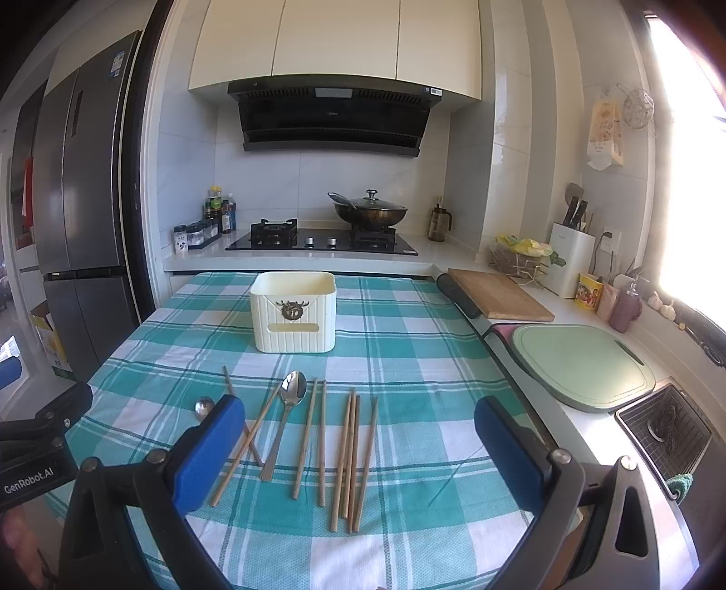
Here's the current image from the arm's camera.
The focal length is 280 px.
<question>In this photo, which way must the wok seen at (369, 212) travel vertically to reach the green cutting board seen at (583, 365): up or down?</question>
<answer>down</answer>
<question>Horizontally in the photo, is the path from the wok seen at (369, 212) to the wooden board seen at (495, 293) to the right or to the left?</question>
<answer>right</answer>
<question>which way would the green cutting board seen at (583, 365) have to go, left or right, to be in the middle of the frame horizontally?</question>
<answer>left</answer>
